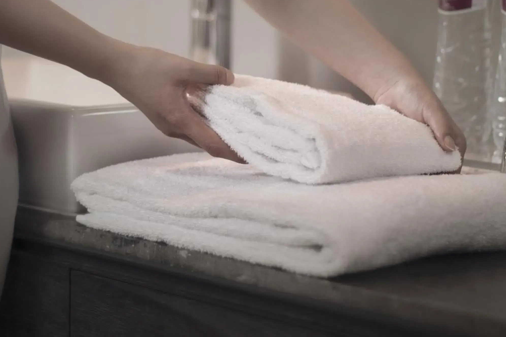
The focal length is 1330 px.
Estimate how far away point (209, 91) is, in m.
1.10
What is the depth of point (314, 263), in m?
0.97
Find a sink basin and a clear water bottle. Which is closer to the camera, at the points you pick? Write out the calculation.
Sink basin: at (72, 130), depth ≈ 117.9 cm
Clear water bottle: at (467, 36), depth ≈ 135.9 cm
Compare the depths: 117.9 < 135.9
Closer: sink basin
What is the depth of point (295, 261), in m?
0.98
